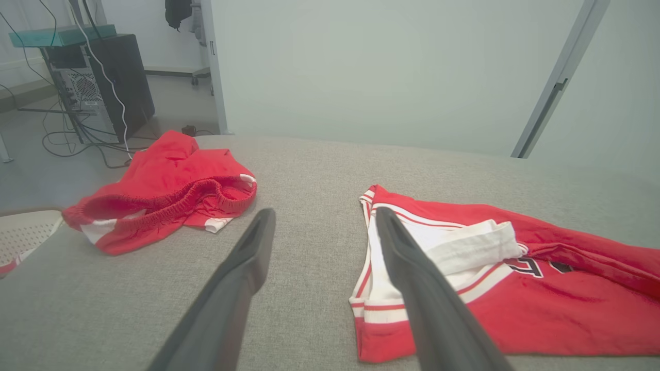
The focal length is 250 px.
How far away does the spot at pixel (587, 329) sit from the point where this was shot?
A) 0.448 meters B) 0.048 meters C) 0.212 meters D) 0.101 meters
C) 0.212 meters
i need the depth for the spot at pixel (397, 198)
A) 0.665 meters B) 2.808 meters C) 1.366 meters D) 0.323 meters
D) 0.323 meters
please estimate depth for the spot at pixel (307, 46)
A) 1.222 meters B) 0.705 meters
B) 0.705 meters
